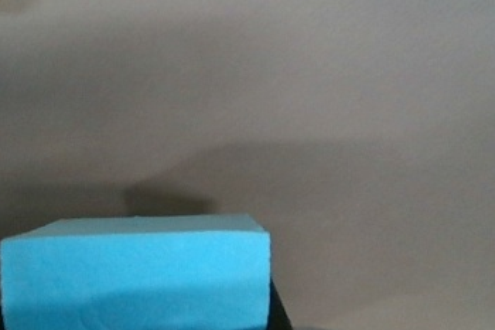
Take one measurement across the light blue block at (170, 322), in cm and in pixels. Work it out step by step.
Physical size ≈ 5.9 cm
Edges: (4, 322), (265, 322)
Apparent size = 265 - 4 = 261 px
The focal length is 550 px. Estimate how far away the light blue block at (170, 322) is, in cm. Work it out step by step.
Depth = focal length · physical size / apparent size = 550 · 5.9 / 261 = 12.4 cm
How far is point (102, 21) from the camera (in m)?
0.196
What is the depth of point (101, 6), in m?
0.195
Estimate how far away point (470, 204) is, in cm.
19.7
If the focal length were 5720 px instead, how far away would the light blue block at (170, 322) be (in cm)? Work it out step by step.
Depth = focal length · physical size / apparent size = 5720 · 5.9 / 261 = 129.3 cm
